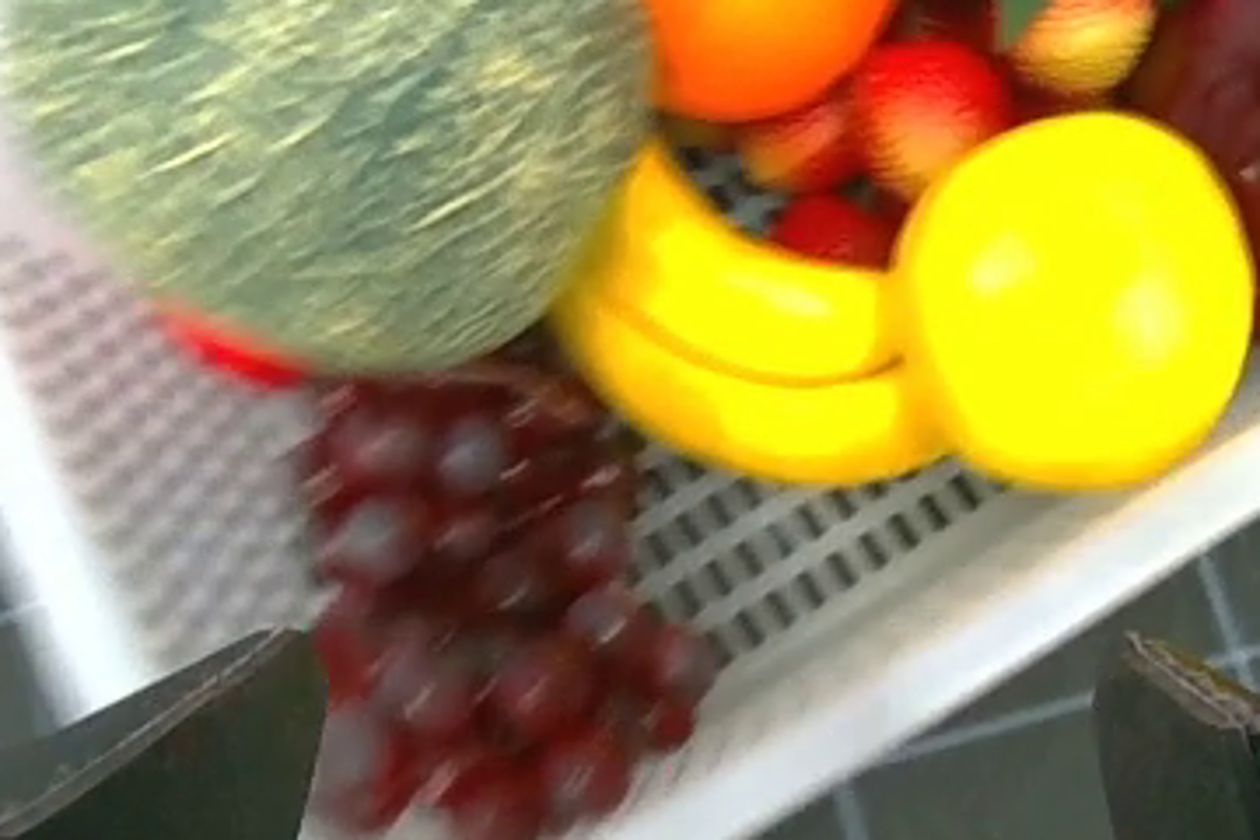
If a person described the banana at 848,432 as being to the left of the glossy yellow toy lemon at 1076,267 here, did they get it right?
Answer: yes
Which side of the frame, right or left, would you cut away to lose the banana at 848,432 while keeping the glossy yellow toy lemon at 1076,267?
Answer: left
